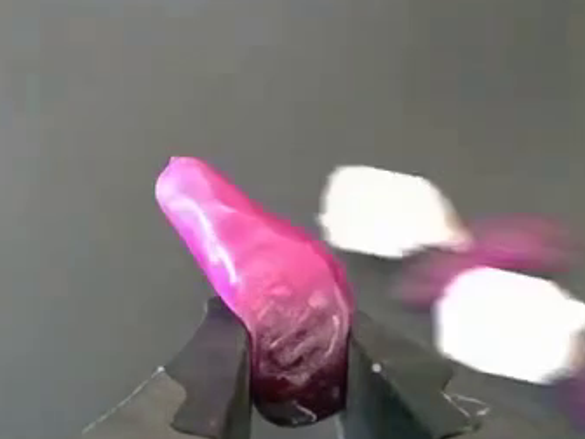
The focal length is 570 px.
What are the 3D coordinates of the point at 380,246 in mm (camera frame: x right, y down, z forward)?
(33, 10, 218)

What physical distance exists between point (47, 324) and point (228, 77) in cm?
13.6

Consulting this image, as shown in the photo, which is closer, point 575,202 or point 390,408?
point 390,408

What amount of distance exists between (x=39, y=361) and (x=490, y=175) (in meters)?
0.192

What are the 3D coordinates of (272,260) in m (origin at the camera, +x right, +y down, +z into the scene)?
(-0.004, 0.007, 0.092)

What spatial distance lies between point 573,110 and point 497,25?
0.176 ft

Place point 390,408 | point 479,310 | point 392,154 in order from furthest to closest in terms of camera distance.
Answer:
point 392,154 > point 479,310 > point 390,408

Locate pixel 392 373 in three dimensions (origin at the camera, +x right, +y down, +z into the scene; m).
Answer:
(0.012, 0.019, 0.072)

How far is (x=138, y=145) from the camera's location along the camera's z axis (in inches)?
9.85

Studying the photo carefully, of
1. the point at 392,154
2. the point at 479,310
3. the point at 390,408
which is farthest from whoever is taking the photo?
the point at 392,154

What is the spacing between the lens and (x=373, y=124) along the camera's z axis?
0.808 ft

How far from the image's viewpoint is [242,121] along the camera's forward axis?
252 millimetres

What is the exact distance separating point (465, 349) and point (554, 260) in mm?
49

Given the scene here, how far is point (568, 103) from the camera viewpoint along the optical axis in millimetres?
245

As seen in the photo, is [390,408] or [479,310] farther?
[479,310]

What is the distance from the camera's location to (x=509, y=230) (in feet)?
0.728

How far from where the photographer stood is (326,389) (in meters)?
0.089

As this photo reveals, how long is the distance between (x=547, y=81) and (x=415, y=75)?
5.5 centimetres

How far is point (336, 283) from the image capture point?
0.091 meters

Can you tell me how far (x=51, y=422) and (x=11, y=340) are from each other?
3.8 centimetres

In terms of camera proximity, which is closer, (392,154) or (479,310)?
(479,310)

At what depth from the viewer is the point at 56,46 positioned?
28.0 centimetres

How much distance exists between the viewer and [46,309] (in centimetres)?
21.9
